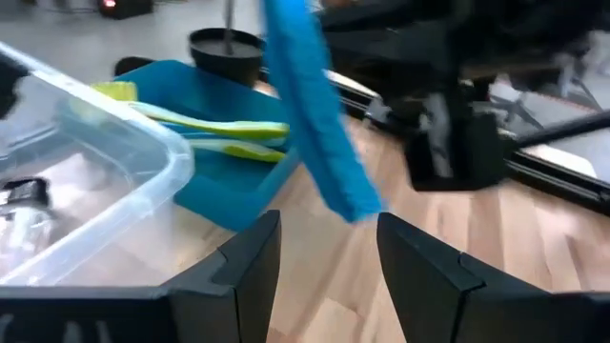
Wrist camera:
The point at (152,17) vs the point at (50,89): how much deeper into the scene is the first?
281.6cm
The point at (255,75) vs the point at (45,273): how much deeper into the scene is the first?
35.8cm
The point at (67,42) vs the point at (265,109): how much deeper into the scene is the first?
193.6cm
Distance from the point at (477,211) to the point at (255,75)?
38.3cm
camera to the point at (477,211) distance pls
42.8cm
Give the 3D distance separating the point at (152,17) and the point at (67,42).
90.8cm
